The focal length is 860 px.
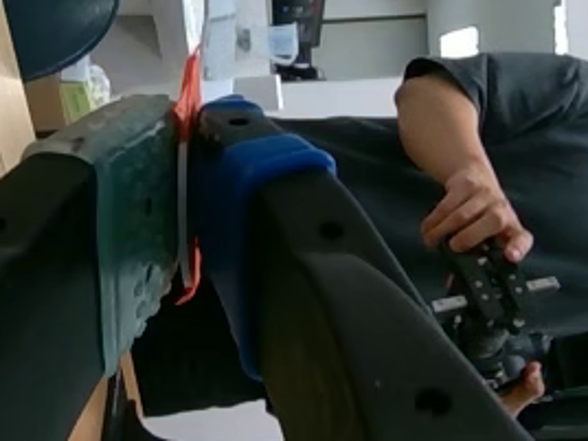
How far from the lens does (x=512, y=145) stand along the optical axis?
119.5 cm

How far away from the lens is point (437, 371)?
0.241ft

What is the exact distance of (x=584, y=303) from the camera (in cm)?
119.7

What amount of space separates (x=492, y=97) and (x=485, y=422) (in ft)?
3.707

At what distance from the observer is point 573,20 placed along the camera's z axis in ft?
8.506

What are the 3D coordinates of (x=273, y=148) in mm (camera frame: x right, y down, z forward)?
(-3, -9, 108)

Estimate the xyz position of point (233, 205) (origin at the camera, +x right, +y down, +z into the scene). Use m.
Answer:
(-0.008, -0.002, 0.107)

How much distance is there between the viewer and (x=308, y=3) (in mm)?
2920

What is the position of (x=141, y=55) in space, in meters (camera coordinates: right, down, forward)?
(-0.445, -0.480, 2.456)

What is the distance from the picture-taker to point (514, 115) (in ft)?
3.840

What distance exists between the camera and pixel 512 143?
47.02 inches

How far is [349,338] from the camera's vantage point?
77mm

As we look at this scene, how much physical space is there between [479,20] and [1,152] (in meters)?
2.922

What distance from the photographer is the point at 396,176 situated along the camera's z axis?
114.6 centimetres
